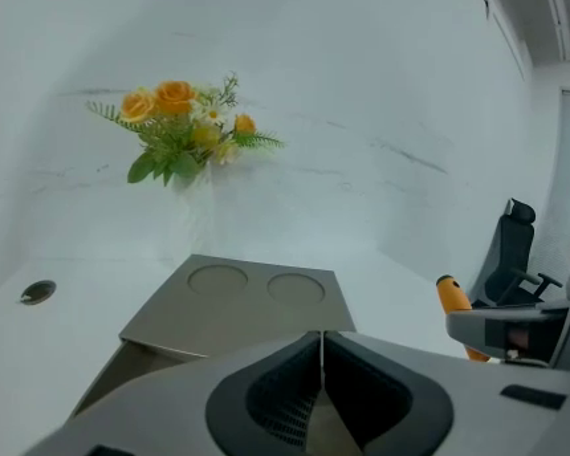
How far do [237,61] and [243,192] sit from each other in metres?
0.241

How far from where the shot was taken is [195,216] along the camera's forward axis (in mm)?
302

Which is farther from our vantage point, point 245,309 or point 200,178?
point 200,178

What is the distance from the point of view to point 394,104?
42.5 cm

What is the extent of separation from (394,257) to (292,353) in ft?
2.142

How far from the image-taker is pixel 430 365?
0.056 metres

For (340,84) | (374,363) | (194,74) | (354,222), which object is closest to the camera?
(374,363)

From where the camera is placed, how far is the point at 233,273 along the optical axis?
280 millimetres

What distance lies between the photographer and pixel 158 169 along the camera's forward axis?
0.233 m

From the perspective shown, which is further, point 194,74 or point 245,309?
point 194,74

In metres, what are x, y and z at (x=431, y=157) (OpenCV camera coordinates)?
(0.468, -0.243, 0.529)

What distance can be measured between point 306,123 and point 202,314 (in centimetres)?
37.4

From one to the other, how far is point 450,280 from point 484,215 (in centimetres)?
124.3

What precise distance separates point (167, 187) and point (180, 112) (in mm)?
186

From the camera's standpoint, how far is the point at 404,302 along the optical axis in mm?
320

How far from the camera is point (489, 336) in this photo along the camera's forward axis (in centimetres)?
7.9

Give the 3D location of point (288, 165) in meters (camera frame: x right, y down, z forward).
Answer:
(0.005, -0.127, 0.398)

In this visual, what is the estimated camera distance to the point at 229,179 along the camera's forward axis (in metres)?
0.372

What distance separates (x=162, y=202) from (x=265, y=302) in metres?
0.262

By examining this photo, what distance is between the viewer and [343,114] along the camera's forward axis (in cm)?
39.7

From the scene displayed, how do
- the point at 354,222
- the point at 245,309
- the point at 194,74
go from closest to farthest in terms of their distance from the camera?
1. the point at 245,309
2. the point at 194,74
3. the point at 354,222

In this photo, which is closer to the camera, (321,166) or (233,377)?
(233,377)

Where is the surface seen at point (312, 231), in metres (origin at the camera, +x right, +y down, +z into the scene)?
(0.064, 0.008, 0.468)
